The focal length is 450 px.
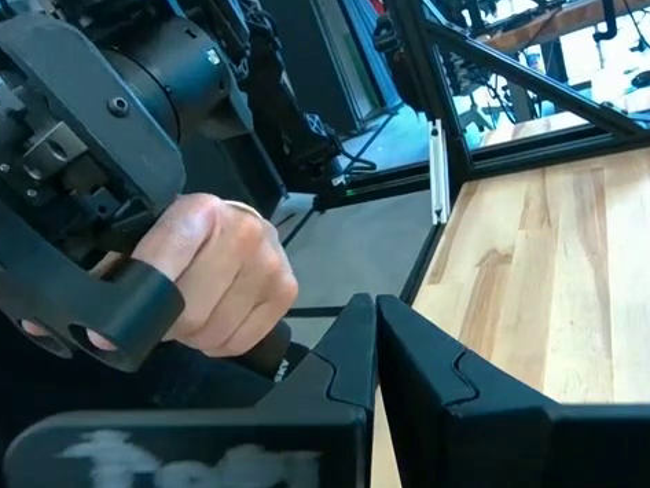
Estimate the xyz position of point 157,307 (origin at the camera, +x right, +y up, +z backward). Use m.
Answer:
(-0.059, -0.022, -0.159)

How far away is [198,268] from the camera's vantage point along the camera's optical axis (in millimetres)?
178

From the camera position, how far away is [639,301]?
0.357 meters

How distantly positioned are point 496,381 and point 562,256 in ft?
1.438

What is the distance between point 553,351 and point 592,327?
1.53 inches

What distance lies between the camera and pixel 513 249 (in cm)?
48.9

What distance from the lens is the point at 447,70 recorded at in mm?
603

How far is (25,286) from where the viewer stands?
146 millimetres

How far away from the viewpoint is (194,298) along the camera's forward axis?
17.7 cm

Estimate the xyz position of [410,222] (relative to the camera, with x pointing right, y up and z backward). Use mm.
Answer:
(126, 33, -657)

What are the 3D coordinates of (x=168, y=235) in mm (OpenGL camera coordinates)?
(-57, 3, -166)

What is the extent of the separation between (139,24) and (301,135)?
0.572m

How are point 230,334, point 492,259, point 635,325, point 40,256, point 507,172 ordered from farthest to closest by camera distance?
point 507,172, point 492,259, point 635,325, point 230,334, point 40,256

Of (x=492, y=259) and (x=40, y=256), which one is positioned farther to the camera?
(x=492, y=259)

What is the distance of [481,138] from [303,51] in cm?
360.8

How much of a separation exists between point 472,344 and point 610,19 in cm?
136.2

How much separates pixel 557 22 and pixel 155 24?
155.1 centimetres

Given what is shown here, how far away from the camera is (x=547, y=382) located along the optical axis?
13.18 inches

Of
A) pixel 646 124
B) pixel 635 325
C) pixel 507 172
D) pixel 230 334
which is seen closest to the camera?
pixel 230 334

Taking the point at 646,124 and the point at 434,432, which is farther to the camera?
the point at 646,124

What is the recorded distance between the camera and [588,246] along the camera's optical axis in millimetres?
439

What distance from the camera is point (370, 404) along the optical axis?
0.200 ft

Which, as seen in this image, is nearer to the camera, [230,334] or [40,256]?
[40,256]
